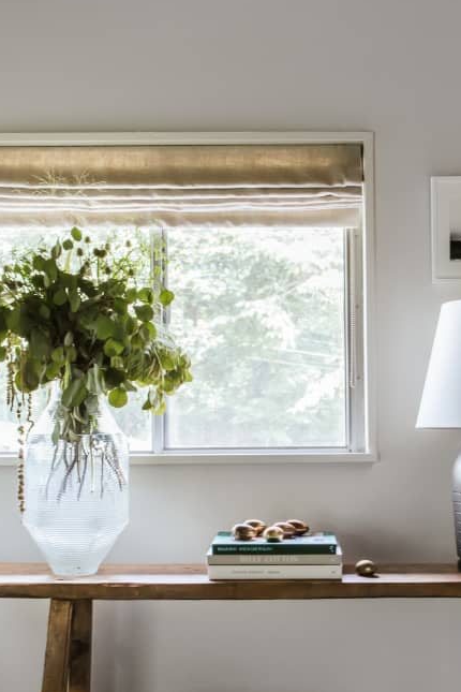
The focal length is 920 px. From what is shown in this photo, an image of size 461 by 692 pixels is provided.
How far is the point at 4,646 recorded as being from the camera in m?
2.61

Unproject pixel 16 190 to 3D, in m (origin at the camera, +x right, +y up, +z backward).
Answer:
(-0.60, 0.43, -2.67)

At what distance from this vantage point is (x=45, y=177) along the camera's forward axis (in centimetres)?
267

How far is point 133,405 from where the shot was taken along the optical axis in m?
2.70

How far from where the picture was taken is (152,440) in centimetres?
268

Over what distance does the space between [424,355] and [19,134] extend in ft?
4.25

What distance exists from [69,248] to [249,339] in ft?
2.10

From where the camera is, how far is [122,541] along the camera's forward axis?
2.60m

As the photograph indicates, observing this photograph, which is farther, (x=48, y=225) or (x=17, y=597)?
(x=48, y=225)

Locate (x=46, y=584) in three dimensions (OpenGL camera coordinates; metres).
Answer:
(-0.44, -0.57, -2.20)

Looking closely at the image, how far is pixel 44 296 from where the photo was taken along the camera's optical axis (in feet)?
7.45

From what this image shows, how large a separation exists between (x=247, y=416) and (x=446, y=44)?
1.20 m

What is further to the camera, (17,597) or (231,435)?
(231,435)

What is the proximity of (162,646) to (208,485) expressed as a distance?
0.47 meters

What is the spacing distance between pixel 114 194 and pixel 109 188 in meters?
0.02

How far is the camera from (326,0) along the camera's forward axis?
105 inches

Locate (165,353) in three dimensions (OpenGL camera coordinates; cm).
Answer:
(-16, -2, -233)

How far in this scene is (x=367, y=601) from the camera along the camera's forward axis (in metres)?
2.52

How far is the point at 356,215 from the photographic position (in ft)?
8.63

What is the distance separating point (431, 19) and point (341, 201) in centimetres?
58
